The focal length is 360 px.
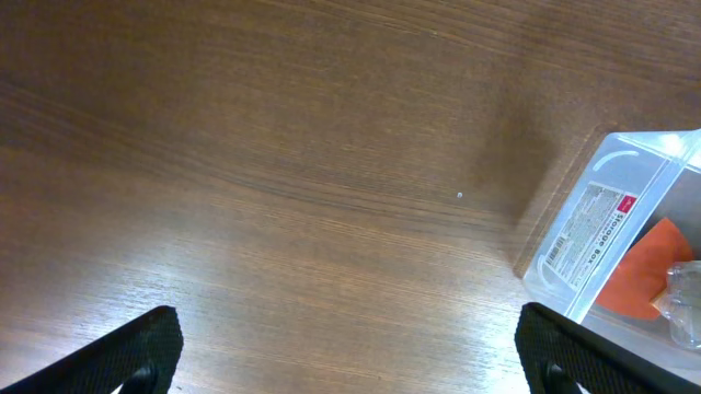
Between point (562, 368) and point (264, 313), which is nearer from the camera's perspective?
point (562, 368)

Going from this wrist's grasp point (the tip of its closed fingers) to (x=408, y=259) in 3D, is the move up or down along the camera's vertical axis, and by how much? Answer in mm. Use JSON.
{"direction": "down", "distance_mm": 27}

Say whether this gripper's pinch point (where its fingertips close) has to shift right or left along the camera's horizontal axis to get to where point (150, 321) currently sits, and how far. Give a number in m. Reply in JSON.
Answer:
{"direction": "left", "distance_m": 0.046}

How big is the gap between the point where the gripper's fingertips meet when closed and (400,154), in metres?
0.243

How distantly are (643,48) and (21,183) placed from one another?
576 mm

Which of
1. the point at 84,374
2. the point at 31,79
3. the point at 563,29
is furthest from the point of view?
the point at 31,79

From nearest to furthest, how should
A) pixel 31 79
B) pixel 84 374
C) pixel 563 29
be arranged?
1. pixel 84 374
2. pixel 563 29
3. pixel 31 79

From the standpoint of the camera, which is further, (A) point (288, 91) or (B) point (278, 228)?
(B) point (278, 228)

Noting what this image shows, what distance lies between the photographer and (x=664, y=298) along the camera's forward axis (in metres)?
0.326

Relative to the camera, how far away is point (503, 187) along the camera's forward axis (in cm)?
32.7

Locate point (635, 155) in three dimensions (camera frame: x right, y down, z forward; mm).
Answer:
(220, -33, 273)

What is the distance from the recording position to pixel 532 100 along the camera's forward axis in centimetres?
30.8

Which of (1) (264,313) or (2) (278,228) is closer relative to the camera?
(2) (278,228)

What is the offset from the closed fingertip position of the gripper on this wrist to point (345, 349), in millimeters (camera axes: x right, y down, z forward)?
(-6, 126, 278)

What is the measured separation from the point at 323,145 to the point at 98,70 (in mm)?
210

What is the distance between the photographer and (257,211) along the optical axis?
33.9 centimetres

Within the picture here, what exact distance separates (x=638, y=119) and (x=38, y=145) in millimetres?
545

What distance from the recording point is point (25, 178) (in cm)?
33.8

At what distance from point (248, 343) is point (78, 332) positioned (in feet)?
0.604

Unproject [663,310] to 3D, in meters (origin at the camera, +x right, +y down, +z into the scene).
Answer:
(0.291, 0.105, 0.329)

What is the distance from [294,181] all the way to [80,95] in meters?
0.207

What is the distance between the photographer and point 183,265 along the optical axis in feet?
1.165

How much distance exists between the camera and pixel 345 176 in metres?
0.329

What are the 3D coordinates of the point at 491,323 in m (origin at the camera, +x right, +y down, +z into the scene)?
(0.142, 0.128, 0.361)

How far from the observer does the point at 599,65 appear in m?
0.299

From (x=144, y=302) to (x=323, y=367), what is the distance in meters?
0.200

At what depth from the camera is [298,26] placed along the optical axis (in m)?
0.299
